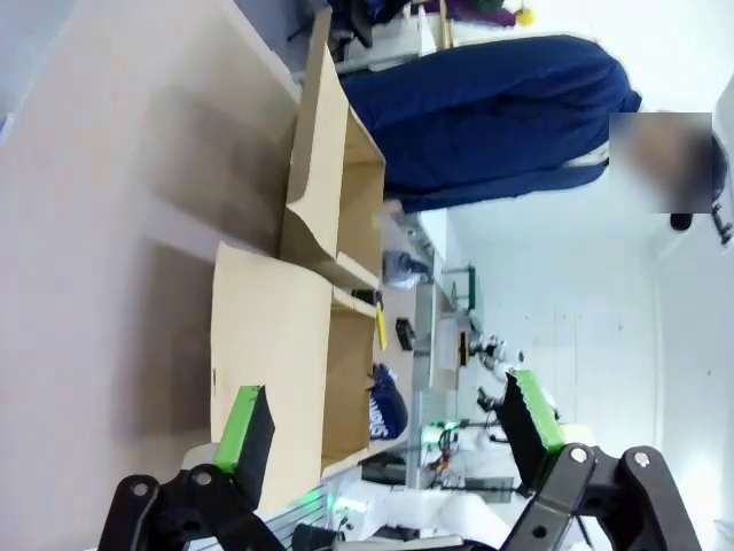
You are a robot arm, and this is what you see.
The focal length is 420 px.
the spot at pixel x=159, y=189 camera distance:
0.352 metres
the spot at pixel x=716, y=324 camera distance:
2.419 metres
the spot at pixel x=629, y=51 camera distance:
2.148 metres
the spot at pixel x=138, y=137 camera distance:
0.321 metres
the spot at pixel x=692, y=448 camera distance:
2.416 metres
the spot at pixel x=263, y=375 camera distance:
0.366 metres
